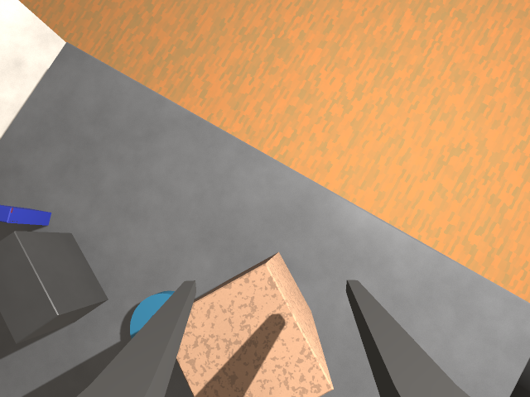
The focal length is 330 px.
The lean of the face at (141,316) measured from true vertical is 90 deg.
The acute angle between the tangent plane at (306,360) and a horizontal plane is 0 deg.
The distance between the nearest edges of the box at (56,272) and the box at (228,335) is 13.8 centimeters.
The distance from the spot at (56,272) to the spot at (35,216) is 8.7 centimeters.
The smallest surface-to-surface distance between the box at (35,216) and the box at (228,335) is 22.5 centimeters.
